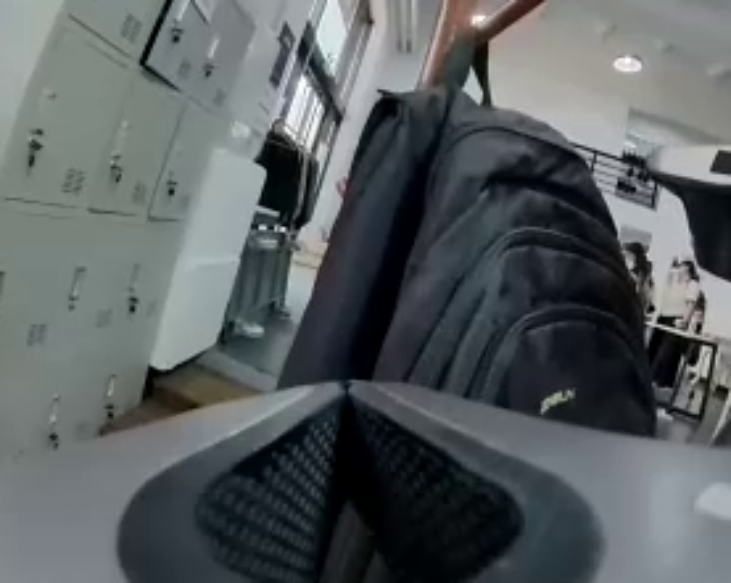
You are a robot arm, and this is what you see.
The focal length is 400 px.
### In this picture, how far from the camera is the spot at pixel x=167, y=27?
~0.908 meters

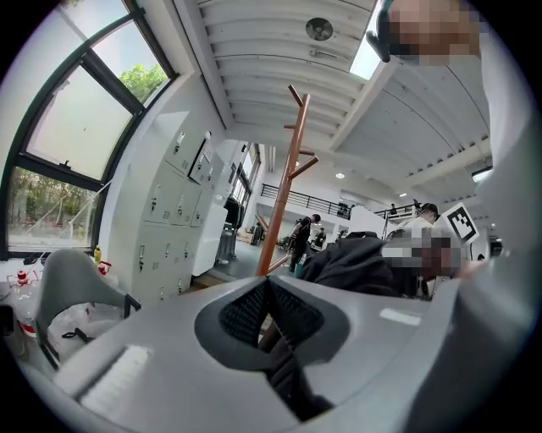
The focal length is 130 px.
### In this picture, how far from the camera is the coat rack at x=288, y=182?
~0.363 meters

